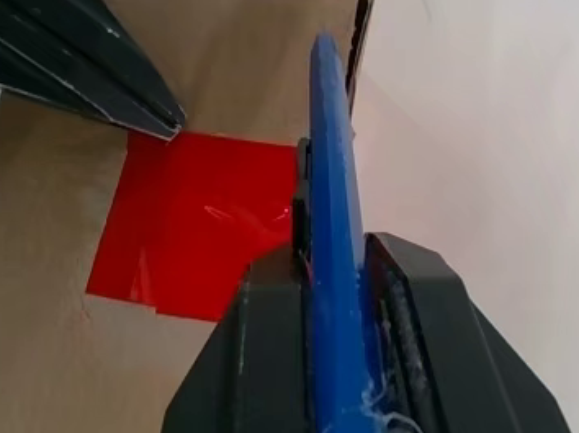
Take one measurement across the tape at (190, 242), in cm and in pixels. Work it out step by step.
Actual span ≈ 4.5 cm
Edges: (181, 316), (205, 134)
Span in the image = √((205 − 181)² + (316 − 134)²) = 184 px
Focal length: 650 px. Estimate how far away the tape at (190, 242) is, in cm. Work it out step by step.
Distance from the camera = focal length × actual span ÷ span in the image = 650 × 4.5 ÷ 184 = 15.9 cm
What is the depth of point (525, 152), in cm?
21.2
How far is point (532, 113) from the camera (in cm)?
21.4
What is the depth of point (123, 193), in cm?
15.9
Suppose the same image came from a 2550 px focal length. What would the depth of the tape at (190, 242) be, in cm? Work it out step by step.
Distance from the camera = focal length × actual span ÷ span in the image = 2550 × 4.5 ÷ 184 = 62.4 cm
